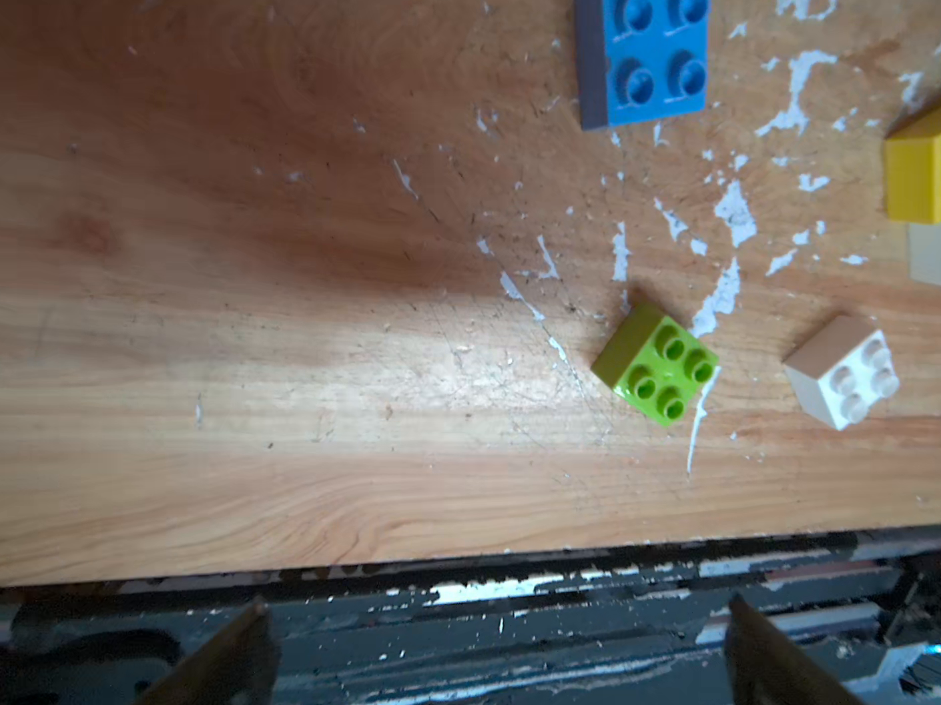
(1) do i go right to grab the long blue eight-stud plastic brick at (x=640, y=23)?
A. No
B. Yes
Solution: B
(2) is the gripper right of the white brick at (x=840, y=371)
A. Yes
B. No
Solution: B
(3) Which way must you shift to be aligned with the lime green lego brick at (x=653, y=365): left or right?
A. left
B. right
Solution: B
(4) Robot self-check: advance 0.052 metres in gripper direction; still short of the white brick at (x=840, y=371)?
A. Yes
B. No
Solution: A
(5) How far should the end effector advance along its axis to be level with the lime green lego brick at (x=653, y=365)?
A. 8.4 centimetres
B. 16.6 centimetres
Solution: A
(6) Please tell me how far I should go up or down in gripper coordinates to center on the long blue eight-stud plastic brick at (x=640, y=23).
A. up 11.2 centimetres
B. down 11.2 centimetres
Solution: A
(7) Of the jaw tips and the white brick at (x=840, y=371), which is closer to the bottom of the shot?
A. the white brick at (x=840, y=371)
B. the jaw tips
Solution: B
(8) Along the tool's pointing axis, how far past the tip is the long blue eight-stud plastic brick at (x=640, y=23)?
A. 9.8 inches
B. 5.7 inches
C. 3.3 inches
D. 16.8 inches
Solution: C
